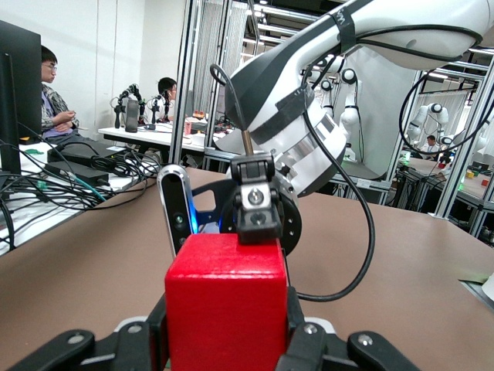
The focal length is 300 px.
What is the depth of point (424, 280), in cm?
72.4
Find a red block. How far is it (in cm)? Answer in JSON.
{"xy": [225, 286], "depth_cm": 12.0}
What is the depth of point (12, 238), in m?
0.584
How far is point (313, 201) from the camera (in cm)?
126.7
